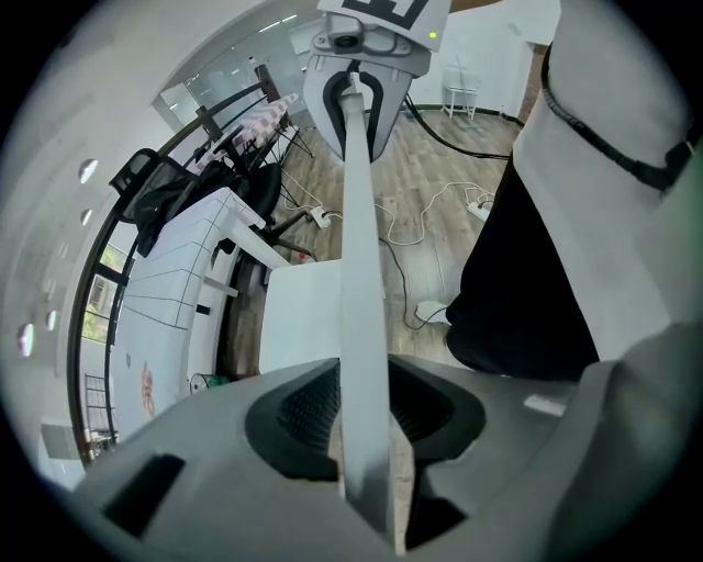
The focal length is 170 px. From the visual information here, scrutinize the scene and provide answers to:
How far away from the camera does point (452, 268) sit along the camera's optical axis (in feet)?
3.00

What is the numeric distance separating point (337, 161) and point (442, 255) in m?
1.43

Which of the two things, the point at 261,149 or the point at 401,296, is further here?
the point at 261,149

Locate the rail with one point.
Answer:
(360, 262)

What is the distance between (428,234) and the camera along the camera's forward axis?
1.02 meters

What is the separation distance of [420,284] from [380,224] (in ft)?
1.65

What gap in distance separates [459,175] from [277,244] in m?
1.58

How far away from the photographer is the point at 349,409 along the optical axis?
6.7 centimetres

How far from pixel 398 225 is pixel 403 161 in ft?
2.58

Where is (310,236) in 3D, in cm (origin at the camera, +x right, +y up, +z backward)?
(-35.6, 31.9, -121.5)

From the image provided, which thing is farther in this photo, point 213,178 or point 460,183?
point 460,183

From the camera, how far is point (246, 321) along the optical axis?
107.4 centimetres

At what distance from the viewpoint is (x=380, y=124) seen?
13.5 cm

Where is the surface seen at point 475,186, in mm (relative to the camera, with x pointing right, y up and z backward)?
(964, 761, -1099)

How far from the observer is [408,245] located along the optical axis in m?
1.03

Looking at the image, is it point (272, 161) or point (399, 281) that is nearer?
point (399, 281)

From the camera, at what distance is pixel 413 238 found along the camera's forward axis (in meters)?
1.03

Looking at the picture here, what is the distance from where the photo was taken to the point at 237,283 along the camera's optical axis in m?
1.22
